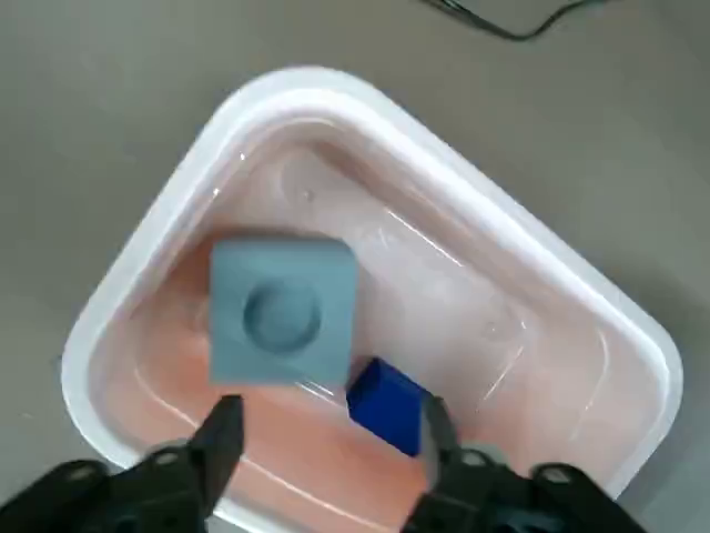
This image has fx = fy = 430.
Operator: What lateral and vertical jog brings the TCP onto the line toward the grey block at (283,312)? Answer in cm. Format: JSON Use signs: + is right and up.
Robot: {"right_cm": -4.8, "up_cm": 0.2}
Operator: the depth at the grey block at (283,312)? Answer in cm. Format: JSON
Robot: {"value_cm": 31.2}
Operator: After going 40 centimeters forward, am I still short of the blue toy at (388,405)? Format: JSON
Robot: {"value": false}
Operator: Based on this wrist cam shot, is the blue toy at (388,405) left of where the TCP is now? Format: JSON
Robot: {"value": false}
